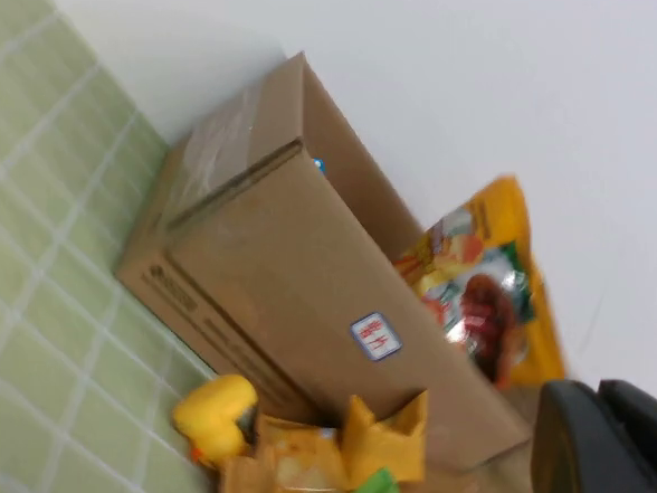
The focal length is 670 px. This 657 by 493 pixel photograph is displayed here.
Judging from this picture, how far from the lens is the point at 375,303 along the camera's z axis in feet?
1.47

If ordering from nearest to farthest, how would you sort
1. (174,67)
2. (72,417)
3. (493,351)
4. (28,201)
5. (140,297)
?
(72,417), (28,201), (140,297), (493,351), (174,67)

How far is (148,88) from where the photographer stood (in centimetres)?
59.9

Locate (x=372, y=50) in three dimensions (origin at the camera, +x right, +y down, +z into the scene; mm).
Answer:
(39, -171, 595)

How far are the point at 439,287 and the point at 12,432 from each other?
343mm

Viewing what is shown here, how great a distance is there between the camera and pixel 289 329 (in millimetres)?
459

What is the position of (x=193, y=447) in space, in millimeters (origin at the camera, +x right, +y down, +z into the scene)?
(-81, 121, 405)

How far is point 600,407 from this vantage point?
3.87 inches

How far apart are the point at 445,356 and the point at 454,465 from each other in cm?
11.4

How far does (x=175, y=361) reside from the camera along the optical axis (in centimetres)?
44.6

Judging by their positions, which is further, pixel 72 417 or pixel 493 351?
pixel 493 351

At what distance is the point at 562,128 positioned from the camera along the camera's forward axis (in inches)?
25.25

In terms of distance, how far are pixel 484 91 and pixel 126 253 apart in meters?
0.35

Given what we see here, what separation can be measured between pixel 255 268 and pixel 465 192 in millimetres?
307

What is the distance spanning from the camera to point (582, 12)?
58.4 cm

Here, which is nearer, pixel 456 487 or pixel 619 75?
pixel 456 487

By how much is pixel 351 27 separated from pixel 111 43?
204 millimetres

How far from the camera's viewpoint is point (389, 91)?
2.012 feet

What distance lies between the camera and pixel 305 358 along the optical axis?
0.47 metres

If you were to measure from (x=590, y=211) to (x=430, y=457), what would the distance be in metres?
0.31

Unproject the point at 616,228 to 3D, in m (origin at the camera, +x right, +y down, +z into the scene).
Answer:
(0.294, -0.018, 0.697)

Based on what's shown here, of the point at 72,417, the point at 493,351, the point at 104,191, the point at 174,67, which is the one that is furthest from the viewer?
the point at 174,67
